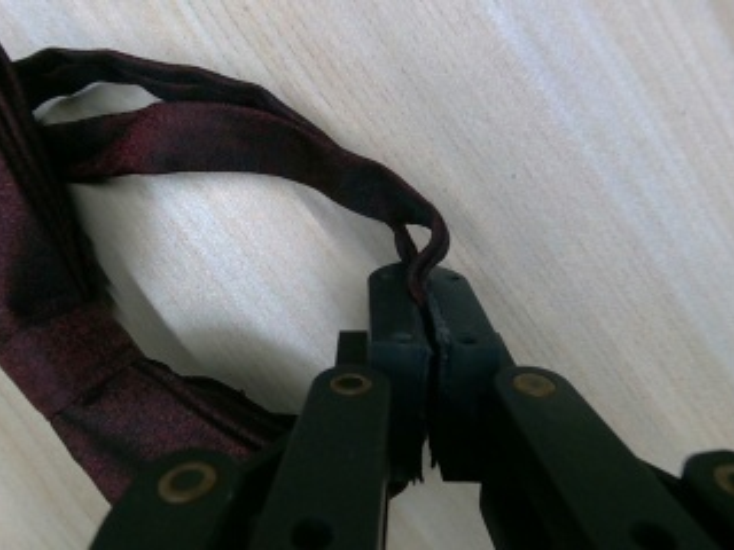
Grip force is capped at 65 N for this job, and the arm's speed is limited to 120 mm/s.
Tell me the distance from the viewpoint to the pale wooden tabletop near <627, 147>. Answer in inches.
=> 4.3 inches
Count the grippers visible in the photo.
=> One gripper.
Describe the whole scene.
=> A dark two-fingered gripper reaches in from the bottom edge over a pale, wood-grained surface. A dark maroon fabric item with a looped strap lies on the left, and the strap runs to the tips of the gripper.
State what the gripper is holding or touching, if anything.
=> It is pinching the end of a dark maroon fabric strap.
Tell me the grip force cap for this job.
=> The grip force is capped at 65 N.
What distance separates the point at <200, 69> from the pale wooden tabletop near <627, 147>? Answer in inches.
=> 3.7 inches
